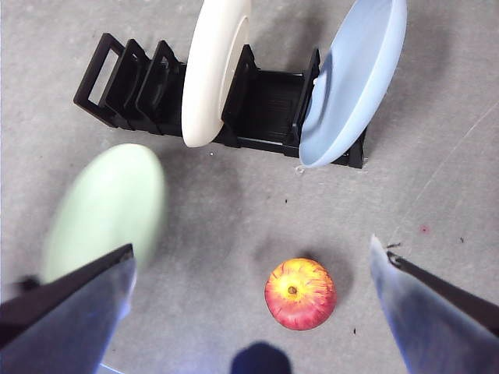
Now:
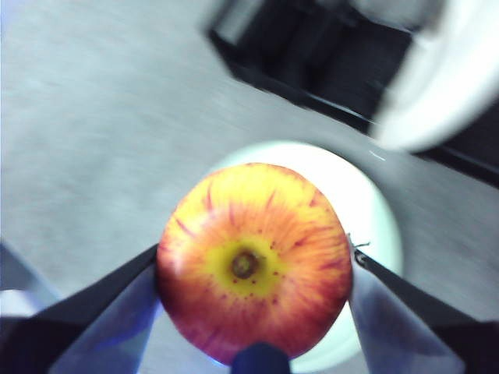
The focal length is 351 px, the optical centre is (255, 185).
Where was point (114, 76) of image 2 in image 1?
[21, 147]
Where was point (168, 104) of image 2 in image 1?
[66, 156]
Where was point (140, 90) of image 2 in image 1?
[43, 152]
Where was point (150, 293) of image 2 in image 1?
on the gripper
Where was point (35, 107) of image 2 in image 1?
out of view
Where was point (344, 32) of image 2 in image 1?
[174, 77]
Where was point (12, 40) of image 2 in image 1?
out of view
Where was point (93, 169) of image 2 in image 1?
[19, 221]
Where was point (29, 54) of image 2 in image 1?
out of view
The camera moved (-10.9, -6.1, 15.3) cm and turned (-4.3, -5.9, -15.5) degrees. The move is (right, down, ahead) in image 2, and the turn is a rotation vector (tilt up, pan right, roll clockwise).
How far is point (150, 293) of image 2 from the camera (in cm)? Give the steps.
In image 1: it moves with the camera, so can't triangulate
Depth by eye: about 11.5 cm
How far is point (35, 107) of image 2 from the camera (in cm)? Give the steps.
In image 1: out of view, so can't triangulate
Depth by eye: about 51.4 cm
